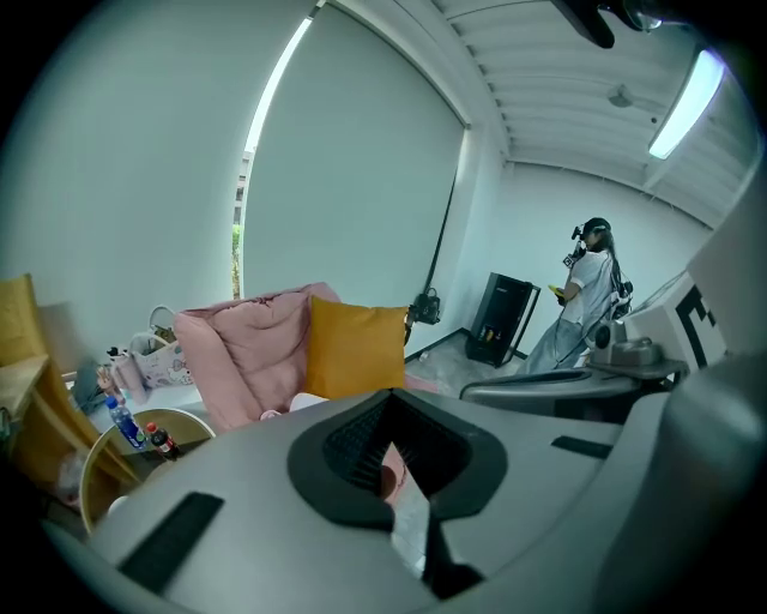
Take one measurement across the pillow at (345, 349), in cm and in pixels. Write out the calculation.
True span ~ 34.4 cm
Edges: (308, 346), (403, 354)
Apparent span = sqrt((403 - 308)**2 + (354 - 346)**2) = 95 px
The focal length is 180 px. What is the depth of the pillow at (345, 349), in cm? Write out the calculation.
Depth = focal length * true span / apparent span = 180 * 34.4 / 95 = 65.2 cm
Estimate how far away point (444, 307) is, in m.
1.87
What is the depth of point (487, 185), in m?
1.62
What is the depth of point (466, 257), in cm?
180.2
